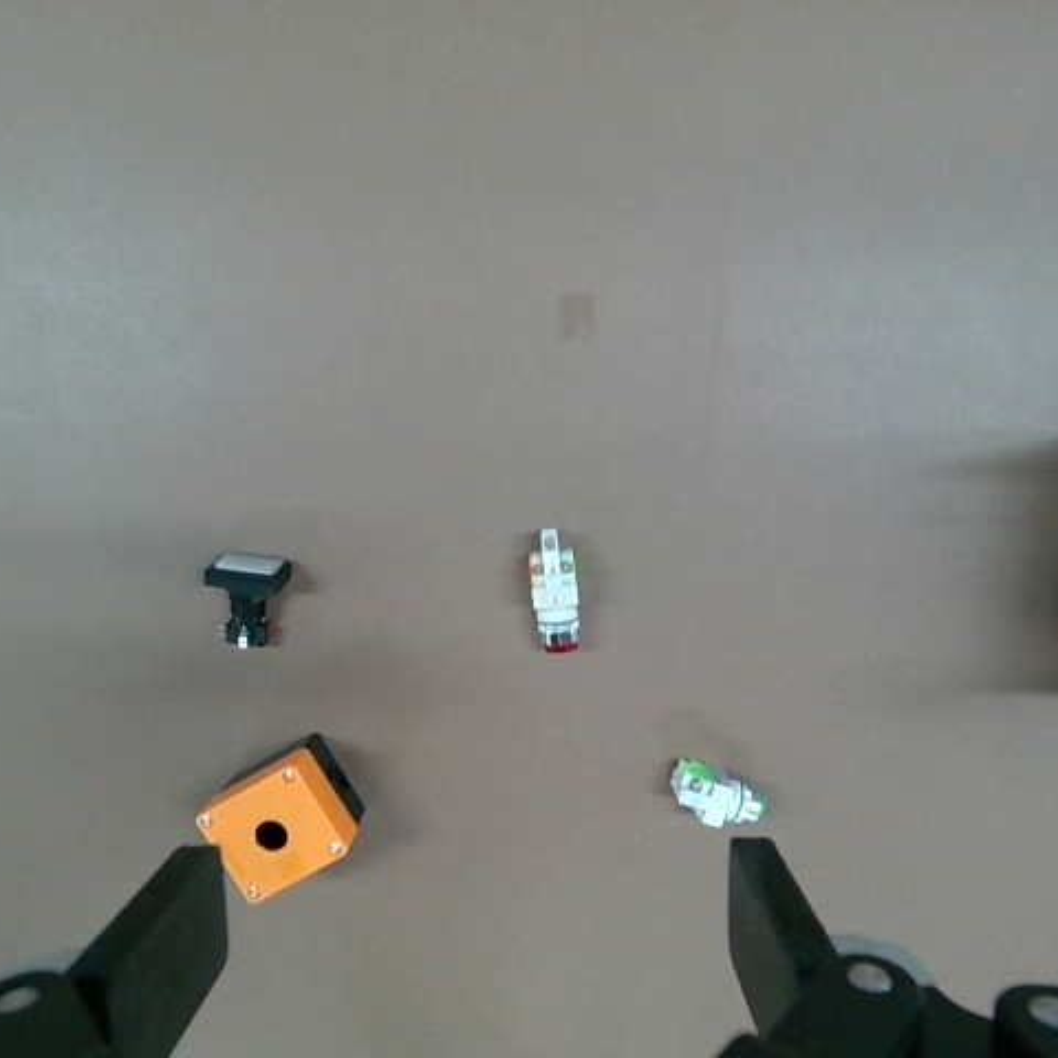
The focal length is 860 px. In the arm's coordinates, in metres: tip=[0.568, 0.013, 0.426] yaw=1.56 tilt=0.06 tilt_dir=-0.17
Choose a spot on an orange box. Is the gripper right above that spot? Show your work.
Orange box: at (287, 816)
Where the gripper would land: (527, 537)
Gap right in the picture ≈ -0.158 m
Gap up in the picture ≈ -0.172 m
Picture right, in the arm's axes = (cos(yaw), sin(yaw)) = (cos(1.56), sin(1.56)) = (0.011, 1.000)
Picture up, in the arm's axes = (-sin(yaw), cos(yaw)) = (-1.000, 0.011)
Move = gap right × picture right + gap up × picture up = -0.158 × (0.011, 1.000) + (-0.172) × (-1.000, 0.011) = (0.170, -0.160) m
Goal = tip + move = (0.568, 0.013) + (0.170, -0.160) = (0.738, -0.147) m
Length of the move = √(0.170² + (-0.160)²) = 0.233 m
Lined up (within 0.02 m)? 0.233 ≥ 0.02, so no
